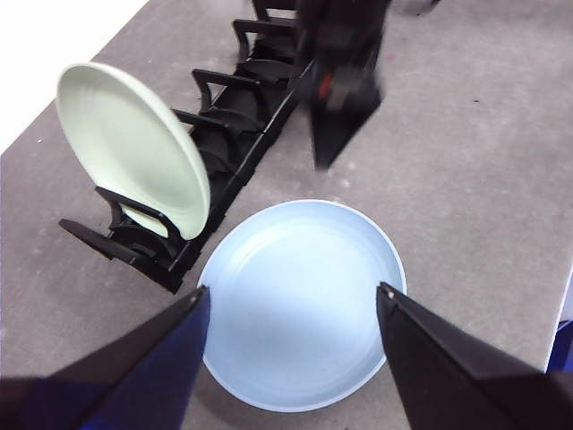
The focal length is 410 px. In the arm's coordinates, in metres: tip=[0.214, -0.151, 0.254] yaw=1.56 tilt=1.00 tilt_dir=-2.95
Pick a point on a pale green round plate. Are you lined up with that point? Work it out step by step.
Pale green round plate: at (132, 145)
Going straight down, the gripper lands at: (386, 417)
Gap right in the picture: about -0.219 m
Gap up in the picture: about 0.258 m
Picture right, in the arm's axes = (cos(yaw), sin(yaw)) = (cos(1.56), sin(1.56)) = (0.011, 1.000)
Picture up, in the arm's axes = (-sin(yaw), cos(yaw)) = (-1.000, 0.011)
Move = gap right * picture right + gap up * picture up = -0.219 * (0.011, 1.000) + 0.258 * (-1.000, 0.011) = (-0.260, -0.216) m
Target = tip + move = (0.214, -0.151) + (-0.260, -0.216) = (-0.046, -0.367) m
Length of the move = sqrt((-0.260)^2 + (-0.216)^2) = 0.338 m
Lined up (within 0.02 m)? 0.338 >= 0.02, so no
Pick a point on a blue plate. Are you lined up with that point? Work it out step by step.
Blue plate: at (293, 278)
Going straight down, the gripper lands at: (386, 417)
Gap right in the picture: about -0.072 m
Gap up in the picture: about 0.126 m
Picture right, in the arm's axes = (cos(yaw), sin(yaw)) = (cos(1.56), sin(1.56)) = (0.011, 1.000)
Picture up, in the arm's axes = (-sin(yaw), cos(yaw)) = (-1.000, 0.011)
Move = gap right * picture right + gap up * picture up = -0.072 * (0.011, 1.000) + 0.126 * (-1.000, 0.011) = (-0.127, -0.071) m
Target = tip + move = (0.214, -0.151) + (-0.127, -0.071) = (0.087, -0.222) m
Length of the move = sqrt((-0.127)^2 + (-0.071)^2) = 0.145 m
Lined up (within 0.02 m)? 0.145 >= 0.02, so no
